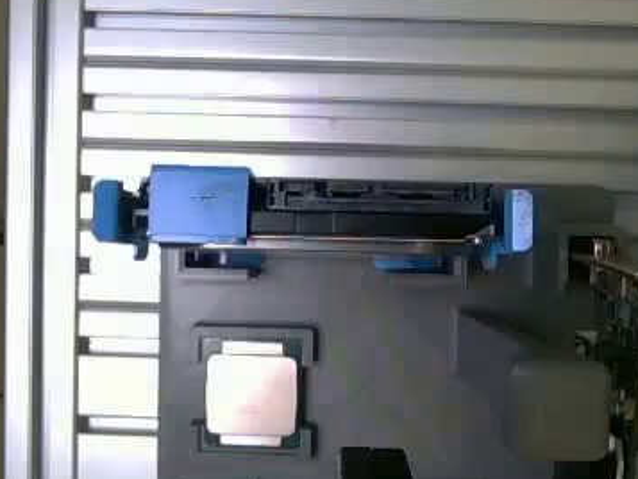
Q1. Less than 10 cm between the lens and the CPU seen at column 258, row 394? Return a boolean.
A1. false

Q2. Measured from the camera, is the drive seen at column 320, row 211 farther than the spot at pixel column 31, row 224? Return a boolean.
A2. false

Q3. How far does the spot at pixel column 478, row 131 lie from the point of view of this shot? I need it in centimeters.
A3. Around 34.6 cm.

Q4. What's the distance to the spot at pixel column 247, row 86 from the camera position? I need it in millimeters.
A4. Estimated at 347 mm.

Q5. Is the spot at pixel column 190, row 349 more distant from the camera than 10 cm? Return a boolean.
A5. true

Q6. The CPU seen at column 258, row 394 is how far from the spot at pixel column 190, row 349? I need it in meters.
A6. Just about 0.038 m.

